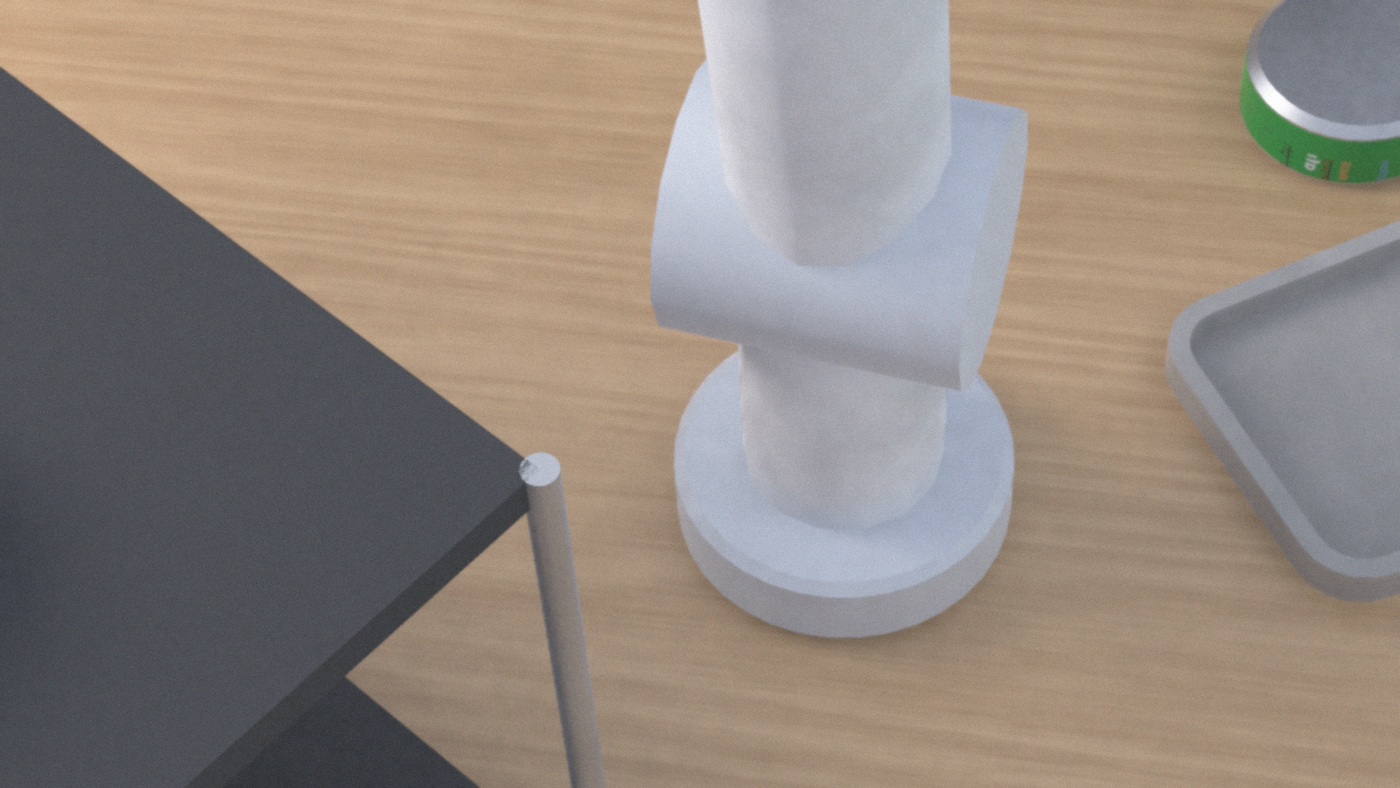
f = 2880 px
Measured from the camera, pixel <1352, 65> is 1150 millimetres away.
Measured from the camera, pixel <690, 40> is 1222 millimetres away.
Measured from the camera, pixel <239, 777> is 1004 millimetres away.
